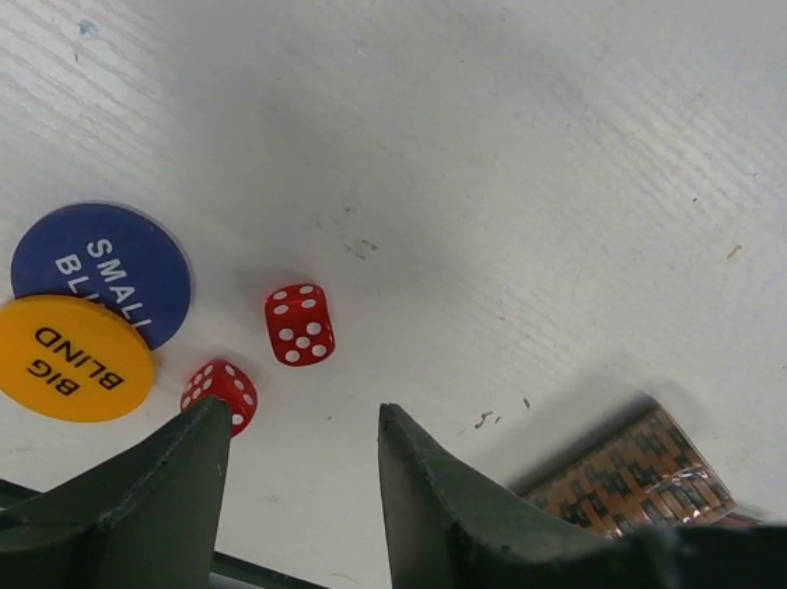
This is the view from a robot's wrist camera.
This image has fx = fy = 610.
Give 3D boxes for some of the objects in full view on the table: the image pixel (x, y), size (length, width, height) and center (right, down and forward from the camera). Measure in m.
- red die: [297, 318], [0.018, 0.017, 0.016], [-0.027, 0.008, 0.172] m

